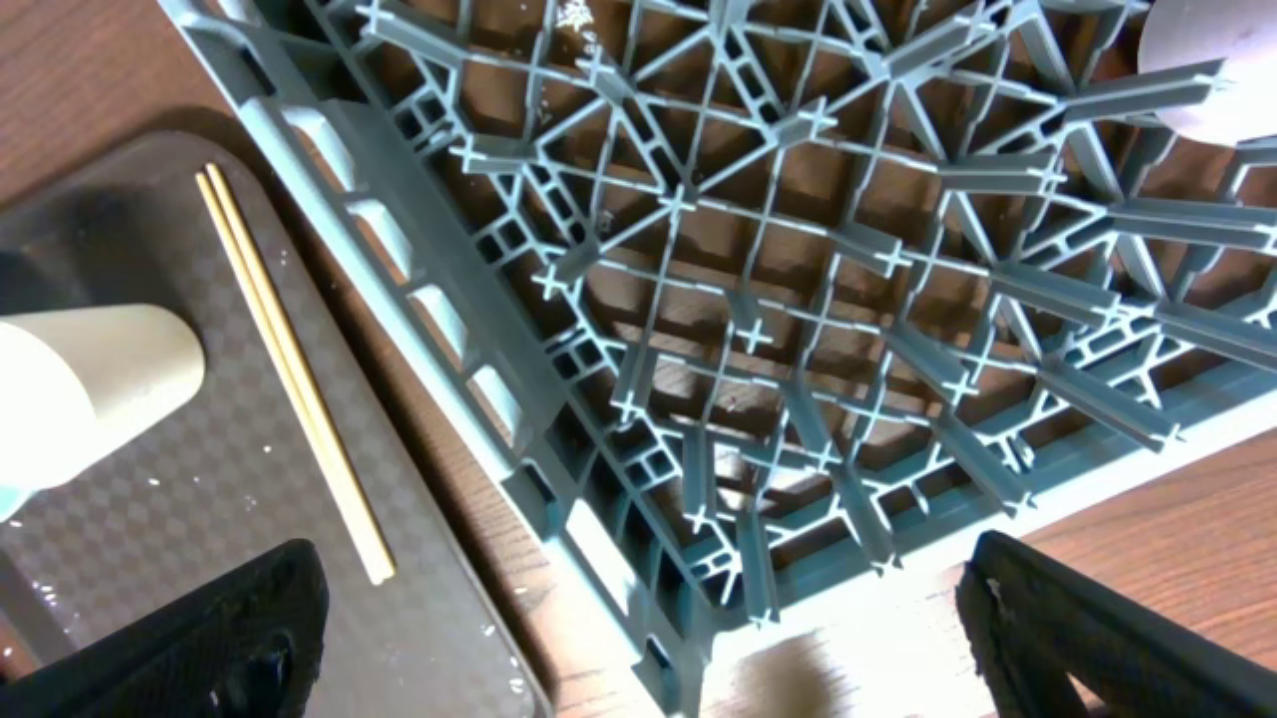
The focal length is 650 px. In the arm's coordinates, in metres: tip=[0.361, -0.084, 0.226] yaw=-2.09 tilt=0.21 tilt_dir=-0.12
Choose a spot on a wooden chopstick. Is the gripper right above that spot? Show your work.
Wooden chopstick: pixel (224, 210)
Going straight down, the gripper lands at: (674, 316)
Offset right in the picture ≈ -0.229 m
Offset up in the picture ≈ 0.050 m
Picture right, in the arm's axes = (cos(yaw), sin(yaw)) = (cos(-2.09), sin(-2.09)) = (-0.496, -0.868)
Picture up, in the arm's axes = (-sin(yaw), cos(yaw)) = (0.868, -0.496)
Move = offset right × picture right + offset up × picture up = -0.229 × (-0.496, -0.868) + 0.050 × (0.868, -0.496) = (0.157, 0.174) m
Goal = tip + move = (0.361, -0.084) + (0.157, 0.174) = (0.518, 0.090) m
Distance to move = √(0.157² + 0.174²) = 0.234 m
Lined up (within 0.02 m)? 0.234 ≥ 0.02, so no
